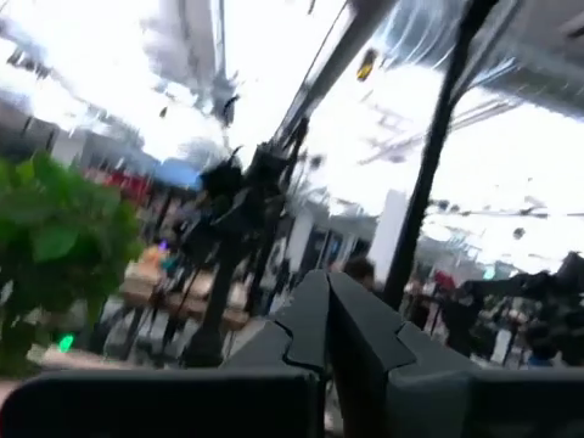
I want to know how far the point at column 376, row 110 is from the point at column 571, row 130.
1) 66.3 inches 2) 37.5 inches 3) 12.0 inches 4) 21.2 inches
1) 66.3 inches
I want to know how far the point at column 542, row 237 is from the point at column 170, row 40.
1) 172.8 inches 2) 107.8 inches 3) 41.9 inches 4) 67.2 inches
1) 172.8 inches
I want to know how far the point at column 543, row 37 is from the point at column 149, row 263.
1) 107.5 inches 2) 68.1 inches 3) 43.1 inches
1) 107.5 inches
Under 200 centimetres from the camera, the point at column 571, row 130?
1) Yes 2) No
2) No
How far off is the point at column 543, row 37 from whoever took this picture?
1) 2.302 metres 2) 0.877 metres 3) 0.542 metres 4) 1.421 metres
1) 2.302 metres
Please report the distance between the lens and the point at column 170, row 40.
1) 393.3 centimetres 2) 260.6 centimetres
1) 393.3 centimetres
